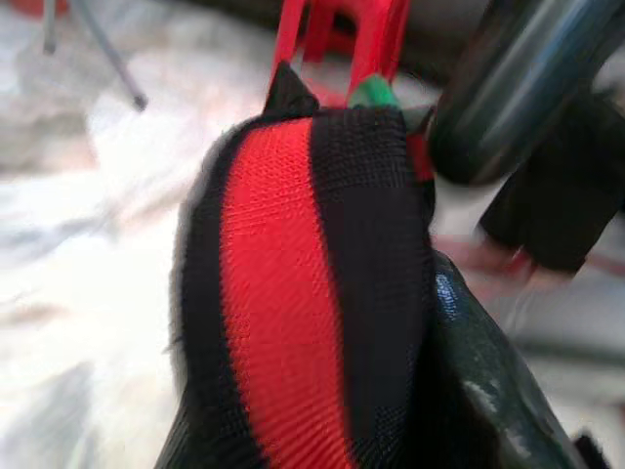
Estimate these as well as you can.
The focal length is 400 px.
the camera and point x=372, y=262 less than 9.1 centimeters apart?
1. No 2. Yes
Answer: 2.
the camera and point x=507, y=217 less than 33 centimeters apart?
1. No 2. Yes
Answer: 1.
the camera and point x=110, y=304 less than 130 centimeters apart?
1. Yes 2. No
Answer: 1.
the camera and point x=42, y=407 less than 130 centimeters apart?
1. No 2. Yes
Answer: 2.
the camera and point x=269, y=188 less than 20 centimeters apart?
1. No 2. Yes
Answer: 2.
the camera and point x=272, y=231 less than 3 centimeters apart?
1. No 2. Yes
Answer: 1.
